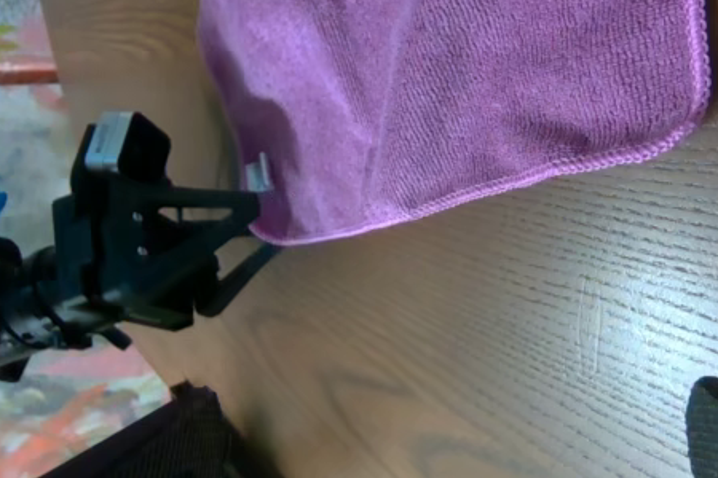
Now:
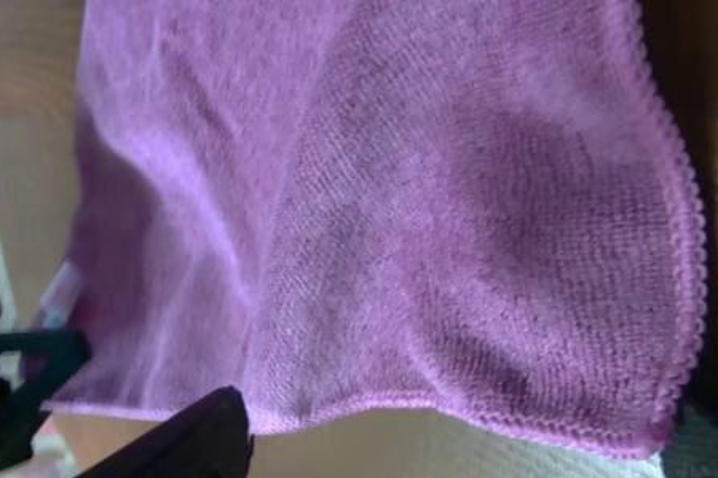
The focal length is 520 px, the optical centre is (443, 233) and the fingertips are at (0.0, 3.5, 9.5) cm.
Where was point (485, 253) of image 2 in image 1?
[558, 53]
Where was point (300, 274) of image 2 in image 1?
[421, 87]
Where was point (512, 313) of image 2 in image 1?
[578, 90]
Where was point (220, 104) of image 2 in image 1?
out of view
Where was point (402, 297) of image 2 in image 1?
[496, 107]
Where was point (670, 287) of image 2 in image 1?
[684, 41]
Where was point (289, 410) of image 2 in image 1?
[400, 207]
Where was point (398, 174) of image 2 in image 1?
[496, 7]
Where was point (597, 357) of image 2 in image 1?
[636, 105]
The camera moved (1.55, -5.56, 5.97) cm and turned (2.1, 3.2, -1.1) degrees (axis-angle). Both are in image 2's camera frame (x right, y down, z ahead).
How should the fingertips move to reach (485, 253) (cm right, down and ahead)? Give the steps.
In image 1: (558, 53)
Lens distortion: small
With the camera's turn undone = (558, 53) rotated by (-2.1, -3.2, 1.1) degrees = (530, 78)
Shift in y = 78 - 253 = -175 px
Pixels from centre = 78 - 233 = -155 px
Depth = (focal length · move down - pixels from centre · move ahead) / shift = (520 · (-5.56) - (-155) · 5.97) / (-175) = (-2891.2 - (-925.35)) / (-175) = -1965.85 / (-175) = 11.2 cm
Right of the camera = (x - centre x) · depth / focal length = (485 - 443) · 11.2 / 520 = 0.9 cm
Down from the camera = (y - centre y) · depth / focal length = (253 - 233) · 11.2 / 520 = 0.4 cm
From the fingertips = (right, down, depth) - fingertips = (0.9, 0.4, 11.2) - (0.0, 3.5, 9.5) = (0.9, -3.1, 1.7) cm
Between the fingers? no
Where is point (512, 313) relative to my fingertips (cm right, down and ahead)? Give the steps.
In image 1: (578, 90)
Lens distortion: small
With the camera's turn undone = (578, 90) rotated by (-2.1, -3.2, 1.1) degrees = (549, 114)
Shift in y = 114 - 313 = -199 px
Pixels from centre = 114 - 233 = -119 px
Depth = (focal length · move down - pixels from centre · move ahead) / shift = (520 · (-5.56) - (-119) · 5.97) / (-199) = (-2891.2 - (-710.43)) / (-199) = -2180.77 / (-199) = 11.0 cm
Right of the camera = (x - centre x) · depth / focal length = (512 - 443) · 11.0 / 520 = 1.5 cm
Down from the camera = (y - centre y) · depth / focal length = (313 - 233) · 11.0 / 520 = 1.7 cm
From the fingertips = (right, down, depth) - fingertips = (1.5, 1.7, 11.0) - (0.0, 3.5, 9.5) = (1.5, -1.8, 1.5) cm
Between the fingers? no
